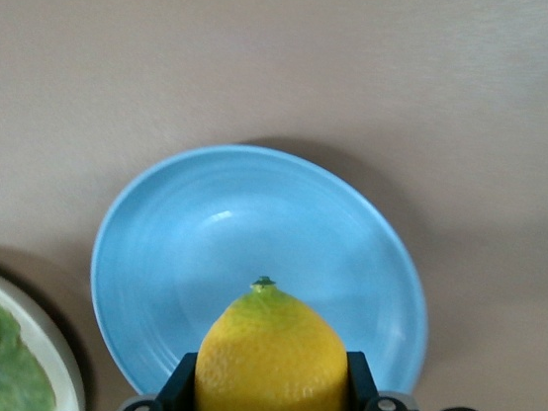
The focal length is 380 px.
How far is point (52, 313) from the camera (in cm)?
29.4
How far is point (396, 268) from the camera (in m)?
0.21
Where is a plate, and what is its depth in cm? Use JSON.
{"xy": [217, 216], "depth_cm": 23.2}
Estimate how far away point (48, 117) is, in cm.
24.7
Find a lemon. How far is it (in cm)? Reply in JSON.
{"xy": [272, 369], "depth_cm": 12.2}
